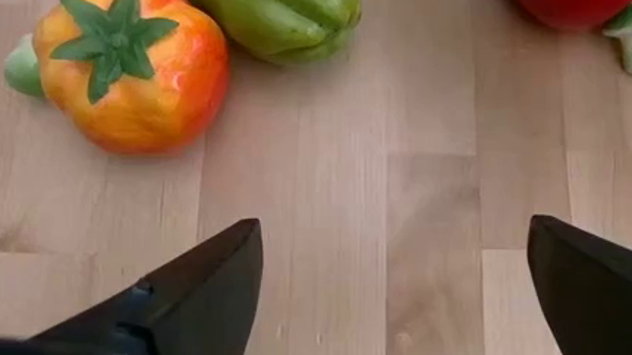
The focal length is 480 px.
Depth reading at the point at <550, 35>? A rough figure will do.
0.26 m from the camera.
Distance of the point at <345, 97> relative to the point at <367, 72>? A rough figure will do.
~0.02 m
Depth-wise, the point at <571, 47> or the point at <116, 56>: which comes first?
The point at <116, 56> is in front.
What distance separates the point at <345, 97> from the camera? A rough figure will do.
0.25 m from the camera.
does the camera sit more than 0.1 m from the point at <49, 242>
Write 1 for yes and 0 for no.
1
